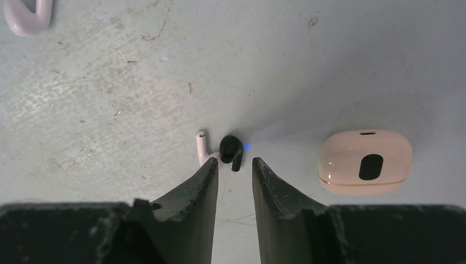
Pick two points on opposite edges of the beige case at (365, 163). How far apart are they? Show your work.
Physical span ≈ 4.2 cm
Edges: (365, 130), (365, 194)
Apparent span = 194 - 130 = 64 px
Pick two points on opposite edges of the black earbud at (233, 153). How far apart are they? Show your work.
Physical span ≈ 1.6 cm
Edges: (220, 152), (242, 154)
Apparent span = √((242 - 220)² + (154 - 152)²) = 22 px
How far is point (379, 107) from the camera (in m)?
0.143
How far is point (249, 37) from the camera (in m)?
0.127
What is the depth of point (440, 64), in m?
0.127
